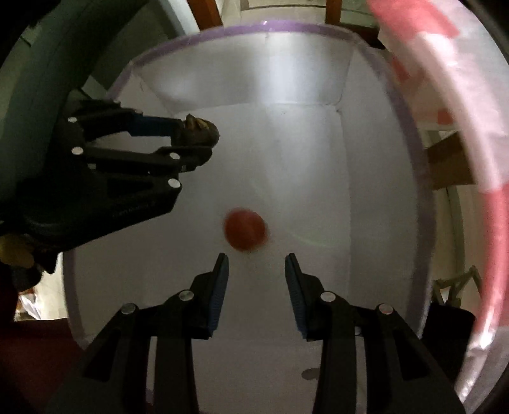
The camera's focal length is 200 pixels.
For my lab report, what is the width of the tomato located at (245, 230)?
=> 4.9 cm.
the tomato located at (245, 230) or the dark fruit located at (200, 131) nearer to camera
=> The dark fruit.
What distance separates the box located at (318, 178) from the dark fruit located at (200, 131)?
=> 14.0 cm.
